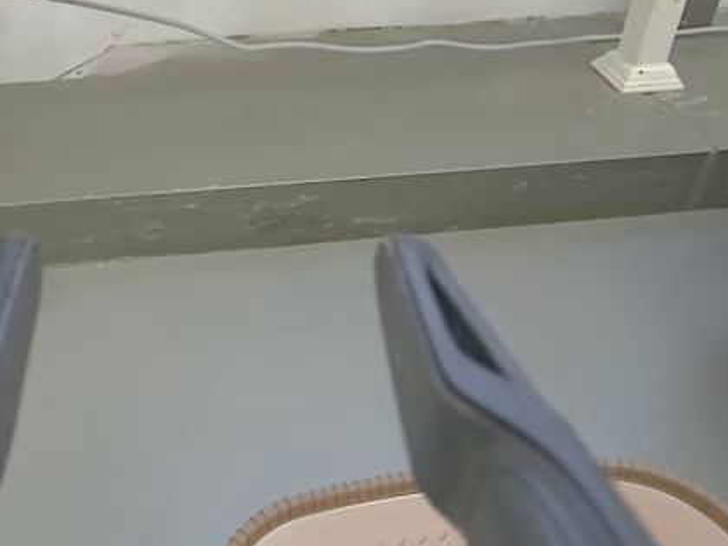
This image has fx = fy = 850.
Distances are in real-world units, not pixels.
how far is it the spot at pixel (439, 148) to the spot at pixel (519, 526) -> about 79.8 cm
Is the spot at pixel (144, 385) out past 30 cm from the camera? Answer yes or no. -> yes
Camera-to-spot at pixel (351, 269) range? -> about 80.9 cm
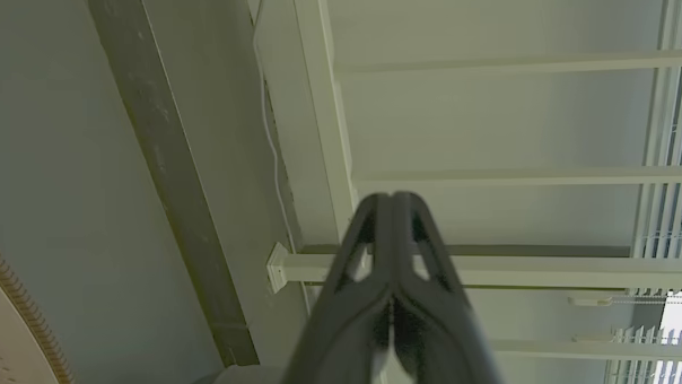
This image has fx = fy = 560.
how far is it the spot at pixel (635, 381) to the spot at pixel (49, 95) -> about 118.7 cm
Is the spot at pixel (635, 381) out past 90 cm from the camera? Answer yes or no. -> yes
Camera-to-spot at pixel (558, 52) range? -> about 95.0 cm
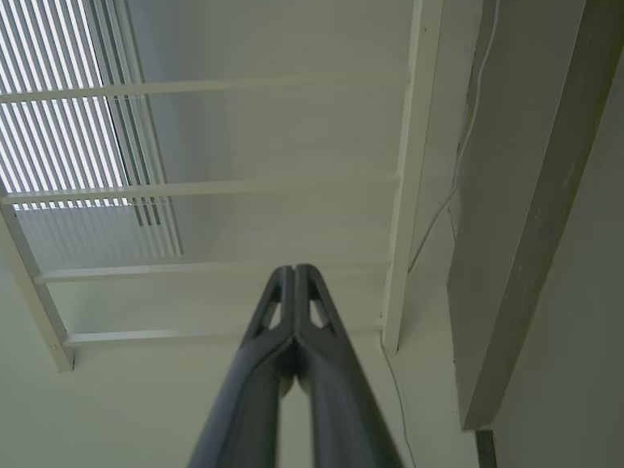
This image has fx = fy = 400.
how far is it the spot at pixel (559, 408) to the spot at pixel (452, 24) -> about 78.3 cm
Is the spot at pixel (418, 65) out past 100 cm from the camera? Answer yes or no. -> no
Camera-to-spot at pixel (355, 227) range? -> about 107.4 cm
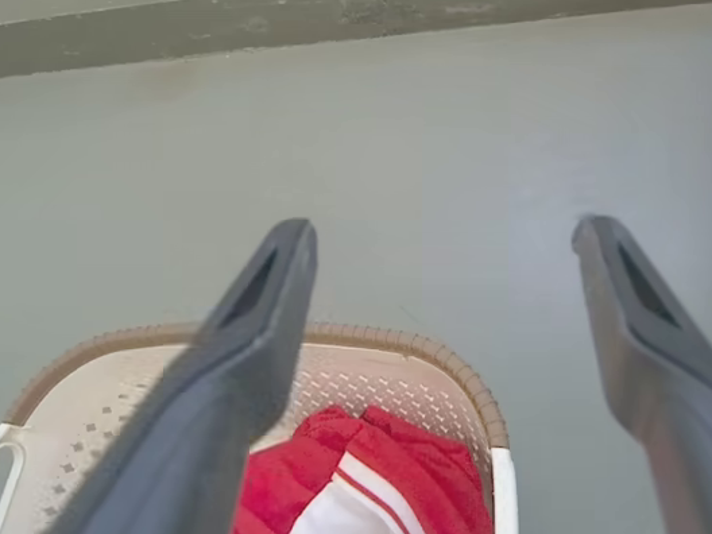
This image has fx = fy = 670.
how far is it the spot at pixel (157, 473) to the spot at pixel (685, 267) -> about 44.5 cm
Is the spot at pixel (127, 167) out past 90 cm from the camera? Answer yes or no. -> no
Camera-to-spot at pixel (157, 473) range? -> about 7.0 cm
